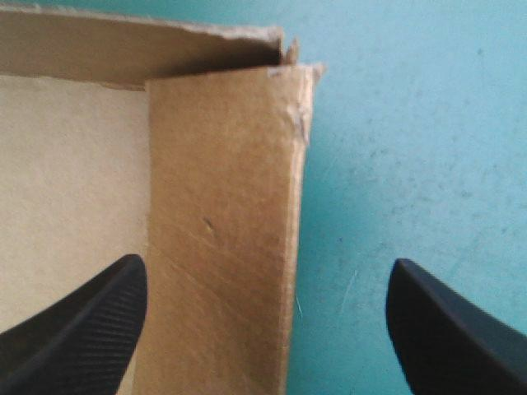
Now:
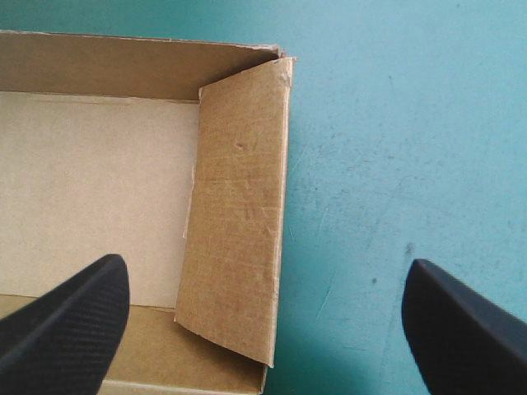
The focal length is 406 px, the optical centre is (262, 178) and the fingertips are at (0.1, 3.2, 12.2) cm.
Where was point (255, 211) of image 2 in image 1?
[232, 372]
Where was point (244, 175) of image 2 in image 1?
[215, 287]
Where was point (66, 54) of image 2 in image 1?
out of view
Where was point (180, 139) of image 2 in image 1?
[126, 151]
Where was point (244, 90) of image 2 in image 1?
[215, 118]
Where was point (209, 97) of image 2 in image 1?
[160, 104]
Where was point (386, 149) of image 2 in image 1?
[460, 180]
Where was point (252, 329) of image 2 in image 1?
out of view
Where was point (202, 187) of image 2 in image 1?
[157, 262]
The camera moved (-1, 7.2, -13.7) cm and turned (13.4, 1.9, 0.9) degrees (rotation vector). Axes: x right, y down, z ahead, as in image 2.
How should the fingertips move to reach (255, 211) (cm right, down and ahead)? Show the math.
Match in image 1: (232, 372)
Lens distortion: small
Without the rotation = (232, 372) rotated by (-13.4, -1.9, -0.9) degrees = (217, 508)
Shift in y = 508 - 211 = 297 px
Pixels from centre = 508 - 178 = 330 px
Depth = (focal length · move down - pixels from centre · move ahead) / shift = (406 · 7.2 - 330 · (-13.7)) / 297 = (2923.2 - (-4521)) / 297 = 7444.2 / 297 = 25.1 cm
Right of the camera = (x - centre x) · depth / focal length = (255 - 262) · 25.1 / 406 = -0.4 cm
Down from the camera = (y - centre y) · depth / focal length = (211 - 178) · 25.1 / 406 = 2.0 cm
From the fingertips = (right, down, depth) - fingertips = (-0.4, 2.0, 25.1) - (0.1, 3.2, 12.2) = (-0.5, -1.2, 12.9) cm
If I closed now, would that point be between the fingertips? no
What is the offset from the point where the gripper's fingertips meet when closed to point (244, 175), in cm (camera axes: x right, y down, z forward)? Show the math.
Match in image 1: (215, 287)
Lens distortion: small
Without the rotation = (215, 287) rotated by (-13.4, -1.9, -0.9) degrees = (199, 400)
Shift in y = 400 - 175 = 225 px
Pixels from centre = 400 - 178 = 222 px
Depth = (focal length · move down - pixels from centre · move ahead) / shift = (406 · 7.2 - 222 · (-13.7)) / 225 = (2923.2 - (-3041.4)) / 225 = 5964.6 / 225 = 26.5 cm
Right of the camera = (x - centre x) · depth / focal length = (244 - 262) · 26.5 / 406 = -1.2 cm
Down from the camera = (y - centre y) · depth / focal length = (175 - 178) · 26.5 / 406 = -0.2 cm
From the fingertips = (right, down, depth) - fingertips = (-1.2, -0.2, 26.5) - (0.1, 3.2, 12.2) = (-1.3, -3.4, 14.3) cm
If I closed now, would that point be between the fingertips? no
